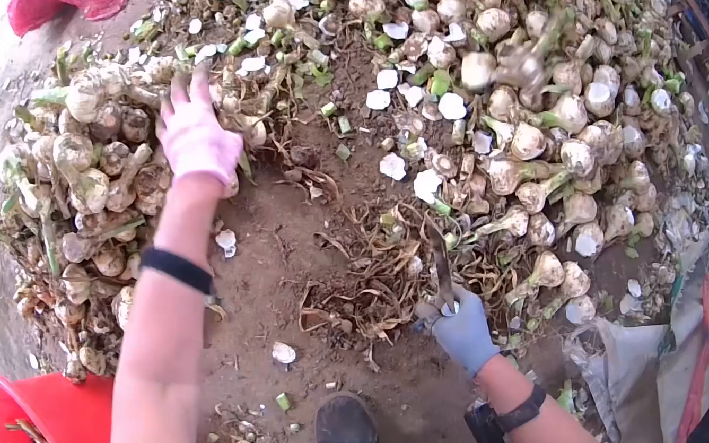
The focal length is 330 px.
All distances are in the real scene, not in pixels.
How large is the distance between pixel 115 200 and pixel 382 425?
521mm

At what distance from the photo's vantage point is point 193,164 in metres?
0.292

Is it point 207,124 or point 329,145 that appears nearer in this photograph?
point 207,124

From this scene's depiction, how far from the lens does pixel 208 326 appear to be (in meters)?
0.463

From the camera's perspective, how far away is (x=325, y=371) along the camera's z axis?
1.508 feet

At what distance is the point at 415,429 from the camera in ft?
1.474

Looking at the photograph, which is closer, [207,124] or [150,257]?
[150,257]

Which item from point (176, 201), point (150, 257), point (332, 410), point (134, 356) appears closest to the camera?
point (134, 356)

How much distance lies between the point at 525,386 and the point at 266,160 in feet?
1.564

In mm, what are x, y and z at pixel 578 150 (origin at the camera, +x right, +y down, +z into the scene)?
(300, -86, 348)

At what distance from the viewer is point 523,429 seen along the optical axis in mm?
275

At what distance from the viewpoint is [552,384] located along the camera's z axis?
456mm

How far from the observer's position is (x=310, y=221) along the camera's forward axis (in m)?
0.475

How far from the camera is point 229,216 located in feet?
1.546

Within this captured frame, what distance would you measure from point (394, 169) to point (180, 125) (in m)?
0.297

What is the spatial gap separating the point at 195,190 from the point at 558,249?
0.521 meters

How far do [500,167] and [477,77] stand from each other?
0.426ft

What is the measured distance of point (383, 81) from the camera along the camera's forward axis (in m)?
0.478

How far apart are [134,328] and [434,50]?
532mm

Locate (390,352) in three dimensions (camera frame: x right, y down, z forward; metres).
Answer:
(0.058, 0.196, 0.460)

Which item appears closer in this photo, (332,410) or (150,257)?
(150,257)

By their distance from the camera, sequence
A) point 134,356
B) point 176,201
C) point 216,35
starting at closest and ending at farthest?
point 134,356 → point 176,201 → point 216,35

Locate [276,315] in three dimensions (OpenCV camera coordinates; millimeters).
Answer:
(-114, 142, 466)
